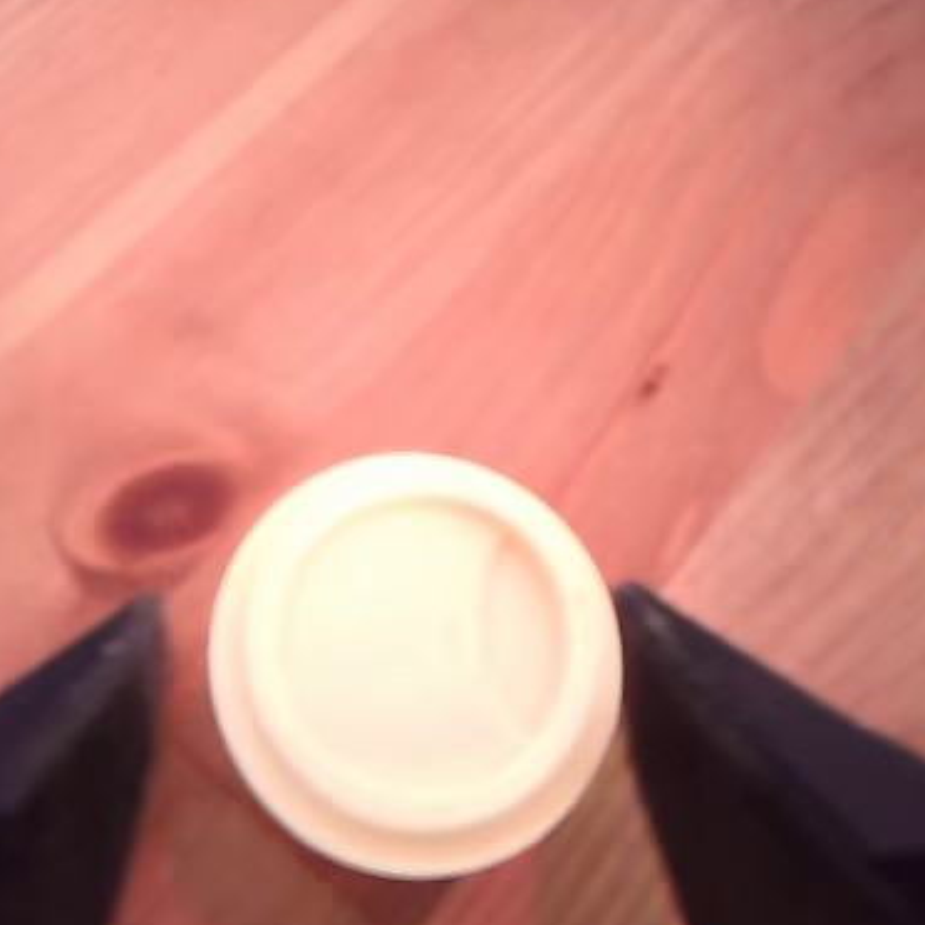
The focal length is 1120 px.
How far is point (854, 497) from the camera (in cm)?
15.1
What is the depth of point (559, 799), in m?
0.098
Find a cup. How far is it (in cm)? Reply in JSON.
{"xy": [412, 653], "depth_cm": 9.9}
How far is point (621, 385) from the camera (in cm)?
15.6
